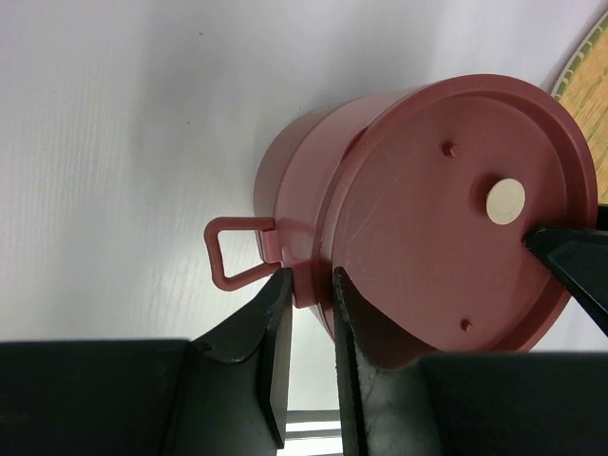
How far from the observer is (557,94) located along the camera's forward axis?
0.348 m

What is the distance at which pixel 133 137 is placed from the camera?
10.12 inches

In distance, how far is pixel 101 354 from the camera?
0.034m

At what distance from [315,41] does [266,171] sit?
0.350 feet

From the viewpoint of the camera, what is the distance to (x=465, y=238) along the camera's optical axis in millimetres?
168

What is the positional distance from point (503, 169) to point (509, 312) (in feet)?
0.244

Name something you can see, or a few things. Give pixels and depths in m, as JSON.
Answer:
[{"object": "small loop handle", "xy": [233, 257], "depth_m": 0.300}]

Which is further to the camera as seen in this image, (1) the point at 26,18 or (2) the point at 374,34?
(2) the point at 374,34

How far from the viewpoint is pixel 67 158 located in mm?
248

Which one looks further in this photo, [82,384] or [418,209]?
[418,209]

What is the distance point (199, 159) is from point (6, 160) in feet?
0.397

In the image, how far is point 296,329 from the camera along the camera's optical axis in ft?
0.282

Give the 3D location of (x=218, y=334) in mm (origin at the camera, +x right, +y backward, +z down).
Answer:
(-19, -79, 23)

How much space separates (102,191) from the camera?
0.259 metres

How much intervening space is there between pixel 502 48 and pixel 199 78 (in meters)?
0.270

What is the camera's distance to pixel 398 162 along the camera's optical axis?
0.148m

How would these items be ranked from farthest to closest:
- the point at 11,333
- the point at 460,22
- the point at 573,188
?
the point at 460,22 → the point at 11,333 → the point at 573,188

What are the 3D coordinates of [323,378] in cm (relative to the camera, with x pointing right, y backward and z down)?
(1.4, -35.5, 14.4)
